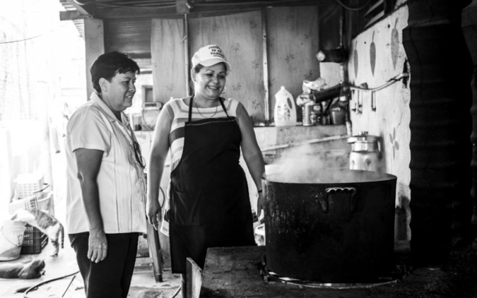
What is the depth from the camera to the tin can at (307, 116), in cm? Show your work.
Edge pixels: (307, 103), (307, 126)
True size across the view ~ 29.3 cm
Size in the image = 126 - 103 = 23 px
Focal length ~ 440 px
Depth = focal length * true size / size in the image = 440 * 29.3 / 23 = 560.5 cm
